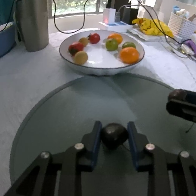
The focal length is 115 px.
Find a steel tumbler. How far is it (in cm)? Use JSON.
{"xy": [32, 20], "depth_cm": 16.9}
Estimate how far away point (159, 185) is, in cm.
4.3
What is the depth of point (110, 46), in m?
0.23
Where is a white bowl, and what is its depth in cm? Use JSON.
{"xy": [103, 69], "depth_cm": 16.6}
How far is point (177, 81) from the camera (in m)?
0.22
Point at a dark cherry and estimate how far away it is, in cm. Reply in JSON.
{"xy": [114, 137], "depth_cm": 10.2}
